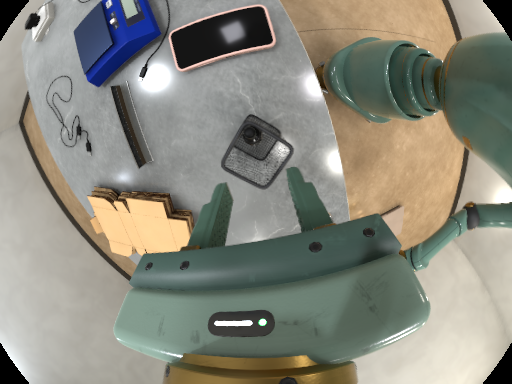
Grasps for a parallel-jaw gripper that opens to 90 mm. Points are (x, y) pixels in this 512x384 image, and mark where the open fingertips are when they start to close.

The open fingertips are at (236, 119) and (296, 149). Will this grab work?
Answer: Yes

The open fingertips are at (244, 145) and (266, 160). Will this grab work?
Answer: No

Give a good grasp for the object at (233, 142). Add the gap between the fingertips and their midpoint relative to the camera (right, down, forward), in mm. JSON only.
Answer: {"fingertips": [[225, 134], [285, 168]], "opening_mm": 90, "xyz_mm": [1, -51, 224]}

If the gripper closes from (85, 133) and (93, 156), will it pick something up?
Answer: No

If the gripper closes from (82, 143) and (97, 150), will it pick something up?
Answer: Yes

